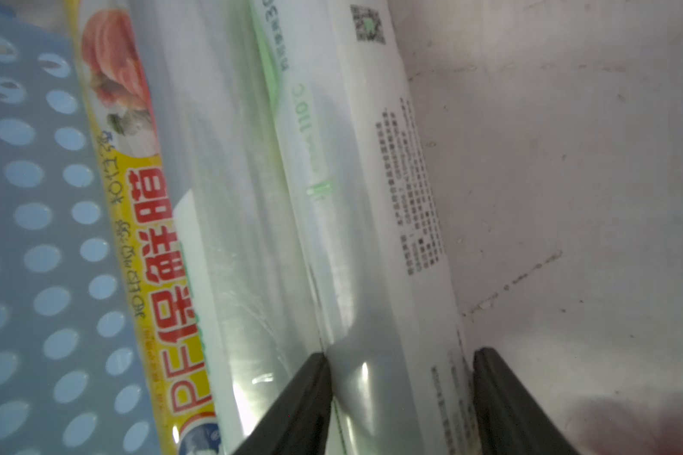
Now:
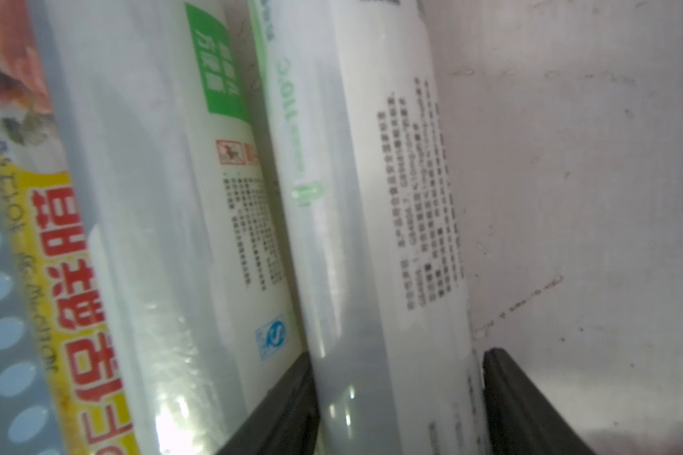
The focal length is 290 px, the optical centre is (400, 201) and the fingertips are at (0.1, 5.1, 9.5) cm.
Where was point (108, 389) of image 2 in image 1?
[183, 333]
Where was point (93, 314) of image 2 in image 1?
[172, 270]
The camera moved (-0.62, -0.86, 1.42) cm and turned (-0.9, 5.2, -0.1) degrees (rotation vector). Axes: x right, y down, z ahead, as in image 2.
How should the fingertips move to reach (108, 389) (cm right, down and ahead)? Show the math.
Match in image 1: (183, 333)
Lens distortion: small
Corrected for the turn = (183, 333) rotated by (0.9, -5.2, 0.1) degrees = (140, 337)
Parallax in y = 337 - 389 = -52 px
Pixels from centre = 337 - 201 = 136 px
Depth = (focal length * move down - pixels from centre * move ahead) / parallax = (290 * (-0.86) - 136 * 1.42) / (-52) = (-249.4 - 193.12) / (-52) = -442.52 / (-52) = 8.5 cm
Right of the camera ≈ -8.6 cm
Down from the camera ≈ 5.2 cm
Offset = (right, down, depth) - fingertips = (-8.6, 5.2, 8.5) - (0.1, 5.1, 9.5) = (-8.7, 0.1, -1.0) cm
Between the fingers? no
